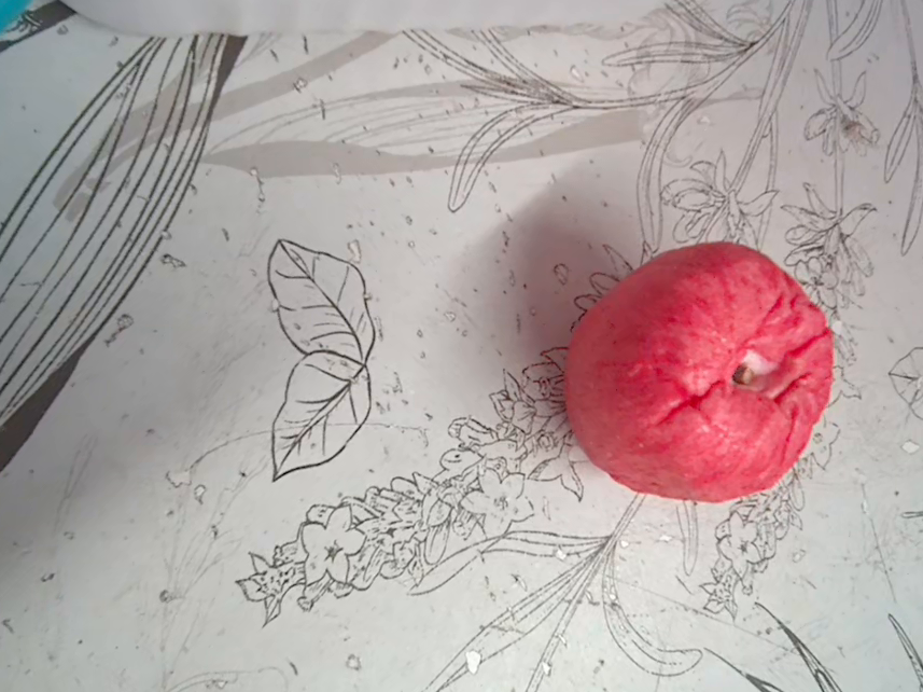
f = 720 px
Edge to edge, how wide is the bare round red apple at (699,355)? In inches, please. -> 2.8in
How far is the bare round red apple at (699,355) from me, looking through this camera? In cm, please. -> 18.4cm
